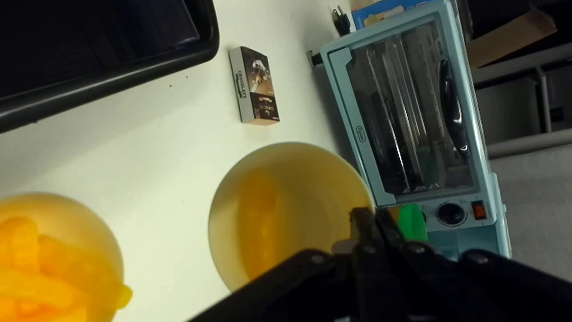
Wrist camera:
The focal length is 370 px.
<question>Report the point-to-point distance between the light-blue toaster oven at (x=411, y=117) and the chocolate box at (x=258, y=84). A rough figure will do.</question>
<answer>About 27 cm.</answer>
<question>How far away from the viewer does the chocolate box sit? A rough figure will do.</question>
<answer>About 39 cm.</answer>
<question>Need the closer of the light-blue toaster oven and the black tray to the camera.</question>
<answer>The black tray.</answer>
